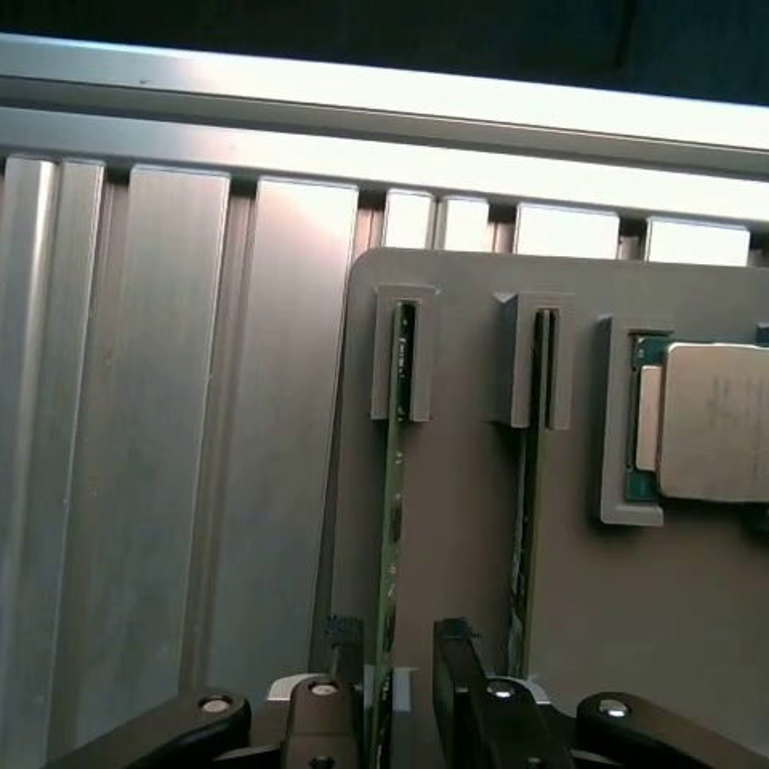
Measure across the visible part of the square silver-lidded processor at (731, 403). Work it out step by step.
Physical span ~ 4.2 cm
Edges: (726, 502), (735, 346)
Span in the image = sqrt((735 - 726)**2 + (502 - 346)**2) = 156 px
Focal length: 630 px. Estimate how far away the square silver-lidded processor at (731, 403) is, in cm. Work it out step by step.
Distance = focal length * physical span / span in the image = 630 * 4.2 / 156 = 17.0 cm
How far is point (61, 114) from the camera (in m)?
0.20
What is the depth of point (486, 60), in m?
1.03
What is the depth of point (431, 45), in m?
1.03
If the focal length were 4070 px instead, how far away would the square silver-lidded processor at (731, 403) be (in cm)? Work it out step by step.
Distance = focal length * physical span / span in the image = 4070 * 4.2 / 156 = 109.6 cm
